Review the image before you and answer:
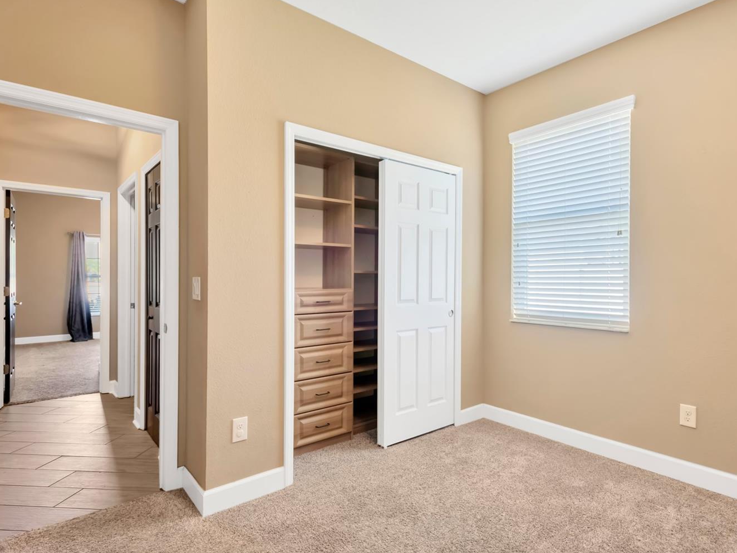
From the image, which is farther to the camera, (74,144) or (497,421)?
(74,144)

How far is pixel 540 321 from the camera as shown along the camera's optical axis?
3231mm

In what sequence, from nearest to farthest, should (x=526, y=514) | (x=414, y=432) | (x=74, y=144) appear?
(x=526, y=514)
(x=414, y=432)
(x=74, y=144)

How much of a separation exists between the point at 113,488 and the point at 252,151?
209 centimetres

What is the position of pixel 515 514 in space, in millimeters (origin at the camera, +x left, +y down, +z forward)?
(-756, 1218, 2153)

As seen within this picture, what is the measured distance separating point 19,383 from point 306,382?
4.07m

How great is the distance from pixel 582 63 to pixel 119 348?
482 centimetres

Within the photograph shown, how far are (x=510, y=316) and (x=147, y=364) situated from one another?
2878mm

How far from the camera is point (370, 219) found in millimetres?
3926

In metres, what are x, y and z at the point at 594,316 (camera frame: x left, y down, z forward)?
(-1.58, 0.28, 2.92)

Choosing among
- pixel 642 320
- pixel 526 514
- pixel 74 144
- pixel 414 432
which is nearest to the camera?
pixel 526 514

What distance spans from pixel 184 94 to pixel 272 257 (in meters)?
1.07

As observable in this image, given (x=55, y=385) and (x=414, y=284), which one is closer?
(x=414, y=284)

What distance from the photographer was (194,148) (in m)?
2.39

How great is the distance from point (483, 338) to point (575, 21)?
2.39 metres

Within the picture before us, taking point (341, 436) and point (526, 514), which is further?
point (341, 436)

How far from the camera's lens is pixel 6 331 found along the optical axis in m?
4.22

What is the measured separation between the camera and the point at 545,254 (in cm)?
321

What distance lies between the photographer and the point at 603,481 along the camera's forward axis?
2.49m

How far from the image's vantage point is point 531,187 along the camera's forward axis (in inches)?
130

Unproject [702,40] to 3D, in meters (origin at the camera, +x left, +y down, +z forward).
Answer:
(-1.94, -1.37, 2.39)

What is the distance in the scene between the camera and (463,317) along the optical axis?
354 cm

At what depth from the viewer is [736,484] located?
226 centimetres
